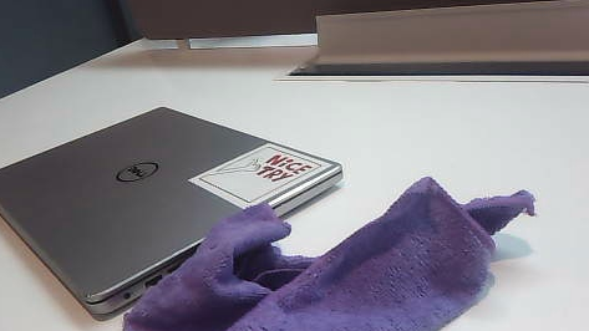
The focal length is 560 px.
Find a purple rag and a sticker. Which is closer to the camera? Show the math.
Purple rag: pixel (248, 315), depth ≈ 30.6 cm
Sticker: pixel (259, 174), depth ≈ 47.7 cm
Compare the depths: 30.6 < 47.7
Answer: purple rag
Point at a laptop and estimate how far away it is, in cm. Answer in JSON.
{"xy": [115, 205], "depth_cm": 47.7}
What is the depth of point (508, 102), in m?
0.558
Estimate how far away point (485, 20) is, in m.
0.683
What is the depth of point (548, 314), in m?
0.306
